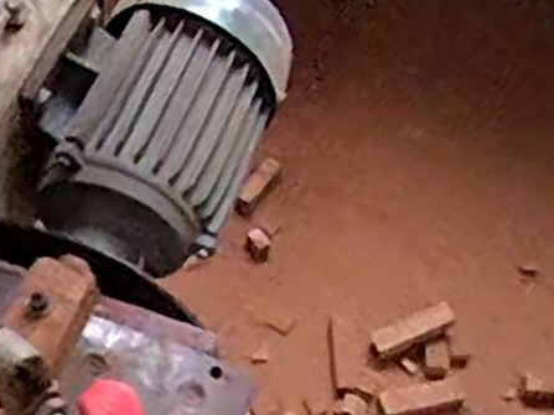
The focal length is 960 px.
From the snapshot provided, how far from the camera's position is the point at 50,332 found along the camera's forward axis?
22.44 inches

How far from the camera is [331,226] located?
5.588 feet

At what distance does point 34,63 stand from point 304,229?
973 mm

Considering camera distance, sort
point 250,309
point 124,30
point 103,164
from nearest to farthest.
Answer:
point 103,164, point 124,30, point 250,309

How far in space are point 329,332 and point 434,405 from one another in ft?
0.678

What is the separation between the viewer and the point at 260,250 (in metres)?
1.667

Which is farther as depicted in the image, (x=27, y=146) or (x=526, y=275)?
(x=526, y=275)

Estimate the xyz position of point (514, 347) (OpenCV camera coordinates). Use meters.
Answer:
(0.393, 0.231, 1.580)

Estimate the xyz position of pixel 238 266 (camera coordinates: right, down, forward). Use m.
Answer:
(-0.066, 0.102, 1.641)

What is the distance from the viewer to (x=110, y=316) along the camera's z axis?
2.055ft

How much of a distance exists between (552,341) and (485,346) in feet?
0.398

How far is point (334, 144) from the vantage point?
167.5cm

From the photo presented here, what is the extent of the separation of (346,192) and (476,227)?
0.238m

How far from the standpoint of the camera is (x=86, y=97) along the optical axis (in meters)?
0.783

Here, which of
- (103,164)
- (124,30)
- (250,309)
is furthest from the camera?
(250,309)

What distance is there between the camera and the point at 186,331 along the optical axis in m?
0.626

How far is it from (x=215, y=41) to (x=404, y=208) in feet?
3.052

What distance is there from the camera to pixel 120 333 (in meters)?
0.627

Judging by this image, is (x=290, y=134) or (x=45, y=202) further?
(x=290, y=134)

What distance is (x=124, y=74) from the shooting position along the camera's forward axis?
80.1 cm

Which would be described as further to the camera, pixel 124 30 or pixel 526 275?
pixel 526 275

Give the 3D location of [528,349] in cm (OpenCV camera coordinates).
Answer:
(41.6, 23.6, 158.2)

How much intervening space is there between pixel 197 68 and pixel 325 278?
2.886ft
